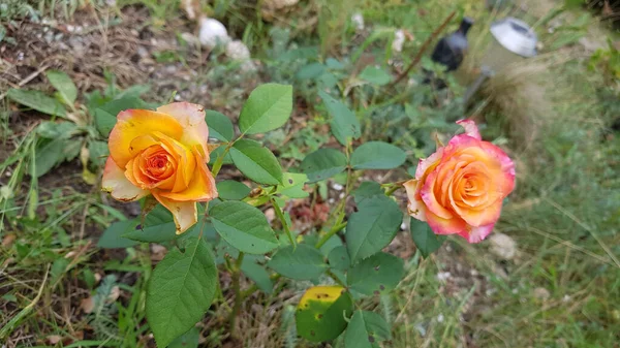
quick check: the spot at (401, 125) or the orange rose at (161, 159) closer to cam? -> the orange rose at (161, 159)
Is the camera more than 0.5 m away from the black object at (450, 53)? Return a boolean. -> true
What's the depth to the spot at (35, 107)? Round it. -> 0.76 m
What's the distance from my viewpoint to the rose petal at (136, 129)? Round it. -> 0.36 m
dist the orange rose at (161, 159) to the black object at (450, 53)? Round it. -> 0.97 m
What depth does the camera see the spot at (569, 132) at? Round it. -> 1.18 m
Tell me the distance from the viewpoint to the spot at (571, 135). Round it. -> 1.16 m
